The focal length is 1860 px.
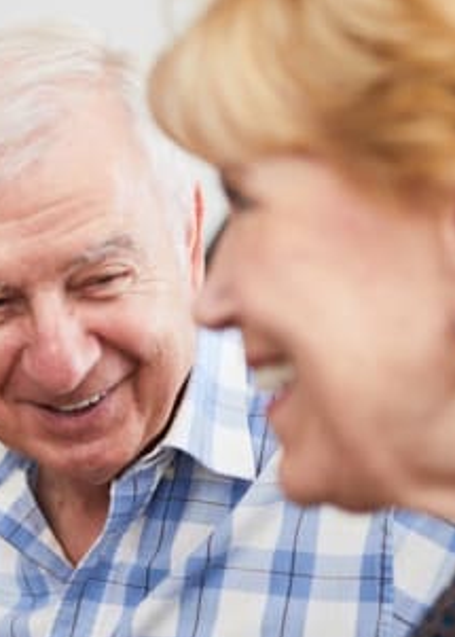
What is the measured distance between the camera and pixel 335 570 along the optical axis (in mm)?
1493

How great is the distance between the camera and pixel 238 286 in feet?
3.29

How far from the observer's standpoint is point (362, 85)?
932mm

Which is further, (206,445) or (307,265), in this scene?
(206,445)

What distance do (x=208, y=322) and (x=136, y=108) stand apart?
22.7 inches

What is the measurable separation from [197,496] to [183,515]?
2cm

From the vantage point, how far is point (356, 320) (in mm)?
964

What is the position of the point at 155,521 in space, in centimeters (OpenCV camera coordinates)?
(-6, 17, 158)

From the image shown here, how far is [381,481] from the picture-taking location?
1012 mm

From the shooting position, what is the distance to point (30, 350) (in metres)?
1.58

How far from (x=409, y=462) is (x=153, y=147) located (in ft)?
2.15

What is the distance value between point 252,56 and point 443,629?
0.35 m

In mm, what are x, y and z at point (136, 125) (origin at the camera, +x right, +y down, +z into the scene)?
(-77, -163, 1587)

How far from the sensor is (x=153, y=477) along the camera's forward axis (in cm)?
157

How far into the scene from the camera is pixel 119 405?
5.18 ft

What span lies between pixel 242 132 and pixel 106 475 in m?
0.68

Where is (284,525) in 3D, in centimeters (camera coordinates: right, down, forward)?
(5, 17, 153)

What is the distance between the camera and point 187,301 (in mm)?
1609

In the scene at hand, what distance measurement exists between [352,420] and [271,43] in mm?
201
